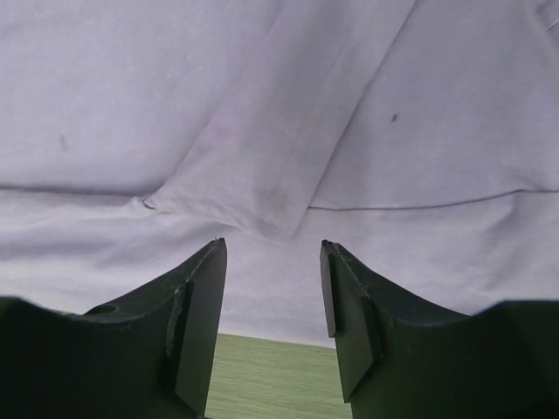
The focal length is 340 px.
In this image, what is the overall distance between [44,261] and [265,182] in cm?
21.6

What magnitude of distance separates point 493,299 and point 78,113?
10.71 inches

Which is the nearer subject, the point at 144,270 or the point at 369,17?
the point at 369,17

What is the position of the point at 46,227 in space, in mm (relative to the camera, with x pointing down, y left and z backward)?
(14, 185, -267)

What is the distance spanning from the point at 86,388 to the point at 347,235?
0.16 metres

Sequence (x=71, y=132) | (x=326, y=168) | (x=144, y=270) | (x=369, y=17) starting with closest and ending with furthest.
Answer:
(x=369, y=17) → (x=326, y=168) → (x=71, y=132) → (x=144, y=270)

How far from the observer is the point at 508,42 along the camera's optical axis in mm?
142

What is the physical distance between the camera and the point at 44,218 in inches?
10.33

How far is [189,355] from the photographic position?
9.0cm

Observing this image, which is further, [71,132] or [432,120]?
[71,132]

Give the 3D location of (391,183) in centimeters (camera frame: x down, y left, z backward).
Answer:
(-1.3, -5.7, -17.7)

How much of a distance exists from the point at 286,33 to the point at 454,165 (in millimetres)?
104

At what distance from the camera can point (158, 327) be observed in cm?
6.8

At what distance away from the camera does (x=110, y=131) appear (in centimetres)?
21.7

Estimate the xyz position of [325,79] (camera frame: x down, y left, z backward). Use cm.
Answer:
(-6.4, -2.2, -16.9)

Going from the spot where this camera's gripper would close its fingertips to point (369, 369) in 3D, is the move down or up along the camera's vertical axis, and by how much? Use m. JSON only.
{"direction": "down", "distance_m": 0.019}

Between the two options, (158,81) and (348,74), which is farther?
(158,81)

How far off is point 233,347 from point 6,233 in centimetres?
21.5

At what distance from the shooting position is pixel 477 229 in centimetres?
17.2

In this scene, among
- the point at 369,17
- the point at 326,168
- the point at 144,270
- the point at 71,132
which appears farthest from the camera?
the point at 144,270

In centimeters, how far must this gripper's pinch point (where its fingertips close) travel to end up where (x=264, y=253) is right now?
6.8

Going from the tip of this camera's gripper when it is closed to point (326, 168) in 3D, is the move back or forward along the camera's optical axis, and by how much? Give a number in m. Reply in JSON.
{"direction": "forward", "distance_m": 0.036}

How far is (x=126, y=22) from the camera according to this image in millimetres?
188

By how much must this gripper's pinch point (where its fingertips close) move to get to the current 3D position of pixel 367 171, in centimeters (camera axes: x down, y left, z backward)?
(-3.8, -4.8, -2.9)

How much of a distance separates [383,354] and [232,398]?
250 millimetres

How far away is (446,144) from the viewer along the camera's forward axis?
0.16 m

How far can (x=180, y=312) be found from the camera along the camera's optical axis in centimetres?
8.2
